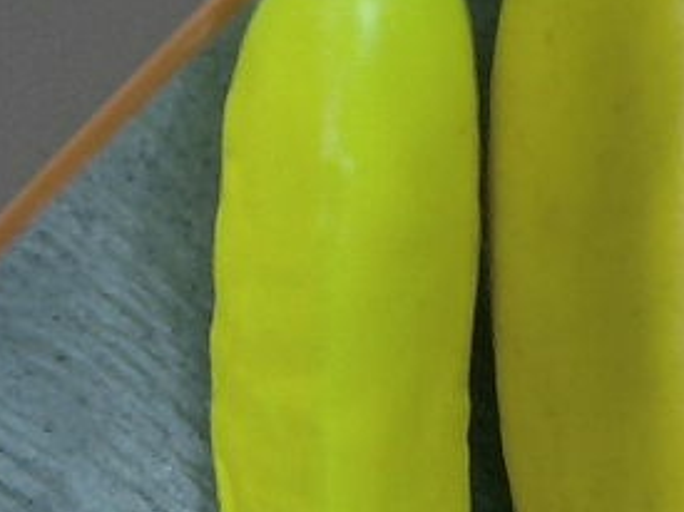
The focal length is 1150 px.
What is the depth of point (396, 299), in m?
0.16
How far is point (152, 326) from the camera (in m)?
0.18
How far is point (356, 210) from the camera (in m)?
0.16
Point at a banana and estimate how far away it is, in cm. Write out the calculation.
Location: (351, 165)
Endpoints: (212, 387), (465, 366)
Apparent size = √((465 − 212)² + (387 − 366)²) = 254 px
Real size ≈ 3.7 cm
Distance = focal length × real size ÷ apparent size = 1150 × 3.7 ÷ 254 = 16.8 cm
